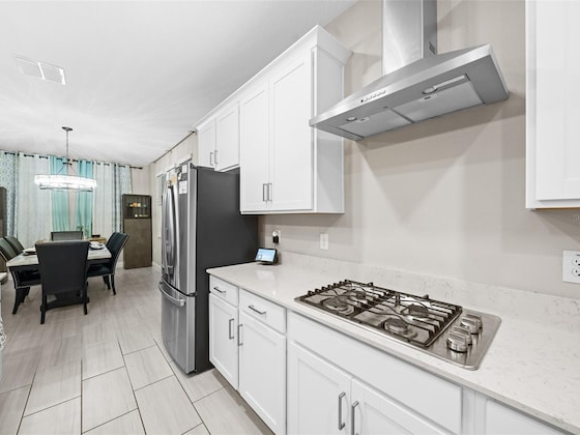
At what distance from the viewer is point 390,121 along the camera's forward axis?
1455 mm

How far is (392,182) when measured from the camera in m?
1.62

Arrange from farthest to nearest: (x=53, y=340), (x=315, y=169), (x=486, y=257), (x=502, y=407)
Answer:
1. (x=53, y=340)
2. (x=315, y=169)
3. (x=486, y=257)
4. (x=502, y=407)

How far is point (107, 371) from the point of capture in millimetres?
2088

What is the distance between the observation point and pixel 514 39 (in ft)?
3.93

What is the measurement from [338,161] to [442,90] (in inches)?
30.5

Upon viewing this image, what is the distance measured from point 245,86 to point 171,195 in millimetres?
1129

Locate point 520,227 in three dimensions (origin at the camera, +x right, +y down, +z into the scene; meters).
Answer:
(1.01, 0.04, 1.18)

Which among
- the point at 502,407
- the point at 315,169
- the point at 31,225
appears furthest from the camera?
the point at 31,225

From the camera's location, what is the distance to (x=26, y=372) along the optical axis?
2.04 m

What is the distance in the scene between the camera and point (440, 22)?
142 centimetres

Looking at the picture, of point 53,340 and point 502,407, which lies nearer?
point 502,407

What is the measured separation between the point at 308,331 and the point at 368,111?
111cm

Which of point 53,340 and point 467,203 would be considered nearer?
point 467,203

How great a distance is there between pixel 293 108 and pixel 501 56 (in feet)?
3.56

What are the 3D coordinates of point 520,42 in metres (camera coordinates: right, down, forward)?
(1.01, -0.77, 1.18)

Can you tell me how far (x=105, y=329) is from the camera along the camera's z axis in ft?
9.27

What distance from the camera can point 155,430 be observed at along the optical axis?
154 centimetres

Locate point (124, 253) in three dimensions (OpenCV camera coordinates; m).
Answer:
(-3.88, 0.84, 5.84)

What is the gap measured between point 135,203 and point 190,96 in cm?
429

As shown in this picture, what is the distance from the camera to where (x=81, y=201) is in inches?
224

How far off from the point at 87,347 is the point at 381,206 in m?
3.02

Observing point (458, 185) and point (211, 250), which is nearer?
point (458, 185)
